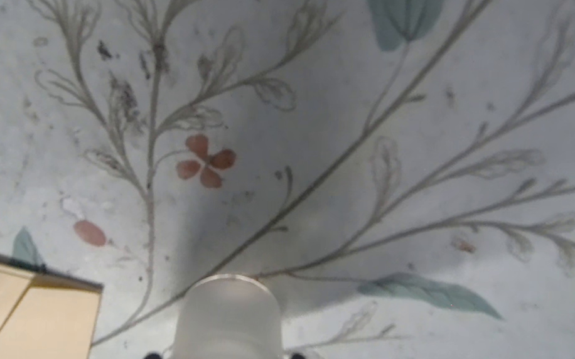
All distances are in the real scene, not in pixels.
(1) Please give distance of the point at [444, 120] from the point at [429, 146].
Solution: around 6 millimetres
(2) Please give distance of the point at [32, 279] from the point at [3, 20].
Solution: around 59 millimetres
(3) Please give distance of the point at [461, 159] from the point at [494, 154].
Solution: around 6 millimetres
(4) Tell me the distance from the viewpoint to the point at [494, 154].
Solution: around 93 millimetres
